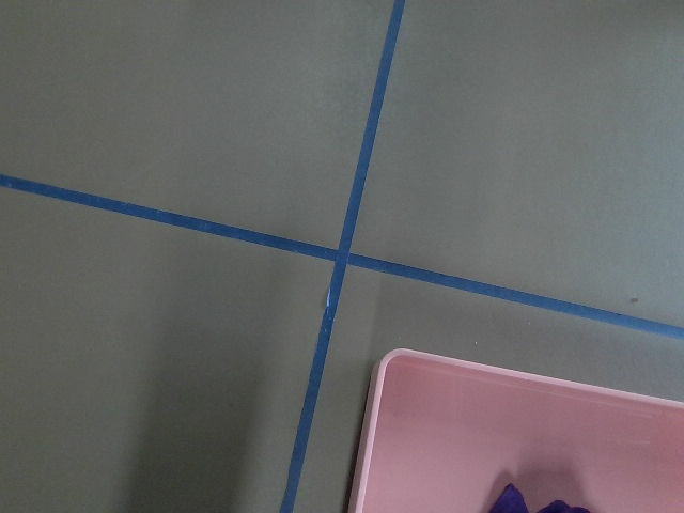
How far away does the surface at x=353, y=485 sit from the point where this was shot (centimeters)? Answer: From the viewpoint of this photo, the surface at x=353, y=485 is 37.3 centimeters away.
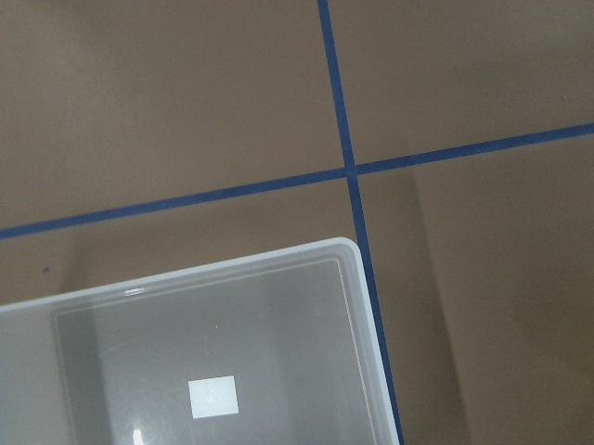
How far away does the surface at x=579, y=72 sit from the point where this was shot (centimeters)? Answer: From the viewpoint of this photo, the surface at x=579, y=72 is 40.0 centimeters away.
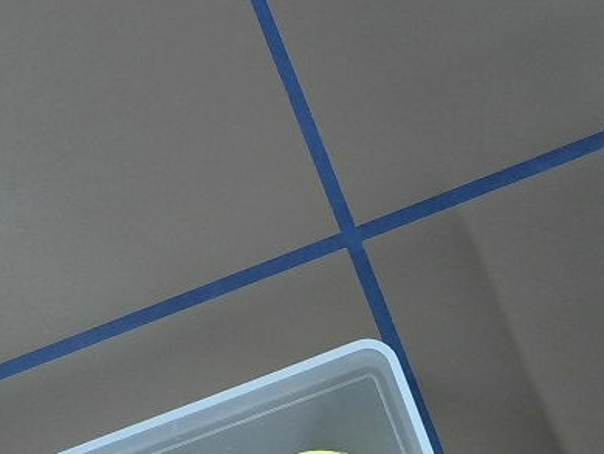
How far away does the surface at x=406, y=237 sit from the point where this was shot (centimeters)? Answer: From the viewpoint of this photo, the surface at x=406, y=237 is 44.3 centimeters away.
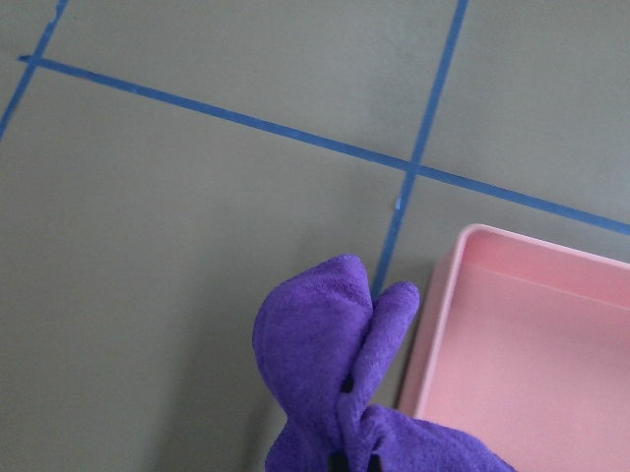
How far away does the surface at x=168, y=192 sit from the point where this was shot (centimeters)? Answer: From the viewpoint of this photo, the surface at x=168, y=192 is 43.6 centimeters away.
